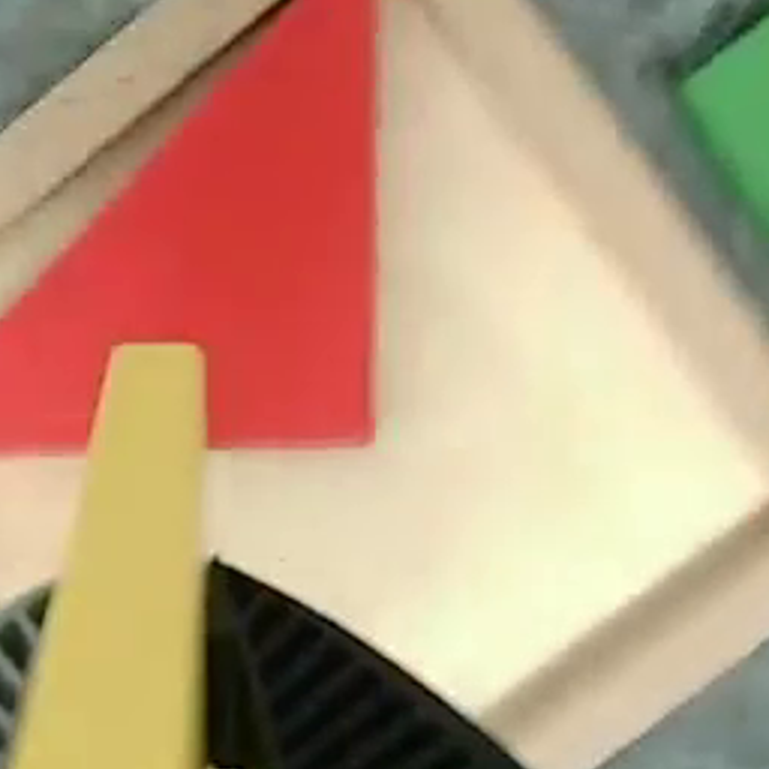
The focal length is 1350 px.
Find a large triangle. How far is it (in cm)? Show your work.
Location: (202, 271)
Opposite edges: (122, 187), (372, 413)
Size in the image = sqrt((372 - 122)^2 + (413 - 187)^2) = 337 px
True size: about 4.5 cm
Distance = focal length * true size / size in the image = 1350 * 4.5 / 337 = 18.0 cm
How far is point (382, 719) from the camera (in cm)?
10.5
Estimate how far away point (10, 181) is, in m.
0.18
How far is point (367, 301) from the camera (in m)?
0.18
